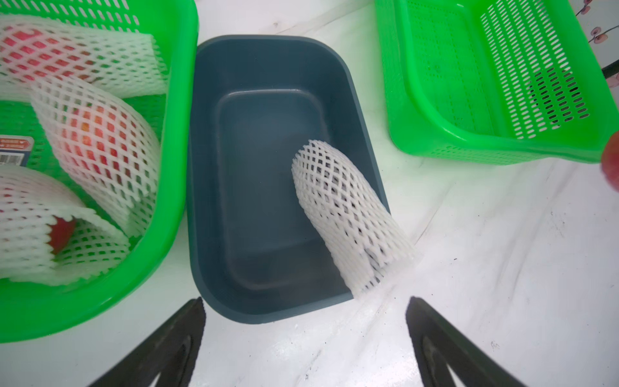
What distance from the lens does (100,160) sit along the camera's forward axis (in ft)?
0.52

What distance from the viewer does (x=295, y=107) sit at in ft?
0.90

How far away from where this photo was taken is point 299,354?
8.02 inches

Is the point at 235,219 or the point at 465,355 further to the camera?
the point at 235,219

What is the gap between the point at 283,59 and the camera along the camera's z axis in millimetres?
239

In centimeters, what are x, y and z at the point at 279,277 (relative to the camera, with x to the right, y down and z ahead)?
(-2.8, 8.3, 21.6)

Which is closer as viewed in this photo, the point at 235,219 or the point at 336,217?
the point at 336,217

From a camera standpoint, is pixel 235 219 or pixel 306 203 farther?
pixel 235 219

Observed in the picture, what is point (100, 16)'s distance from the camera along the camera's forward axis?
0.20 m

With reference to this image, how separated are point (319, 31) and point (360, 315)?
35.7cm

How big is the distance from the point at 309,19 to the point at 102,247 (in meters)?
0.36

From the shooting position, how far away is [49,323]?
0.10m

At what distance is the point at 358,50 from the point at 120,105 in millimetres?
304

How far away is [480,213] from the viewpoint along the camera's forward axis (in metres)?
0.29

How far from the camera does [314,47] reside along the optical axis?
0.23 meters

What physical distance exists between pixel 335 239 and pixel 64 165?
21.8 centimetres

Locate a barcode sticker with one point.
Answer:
[14,150]

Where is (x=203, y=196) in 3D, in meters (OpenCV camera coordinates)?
(-0.089, 0.007, 0.186)
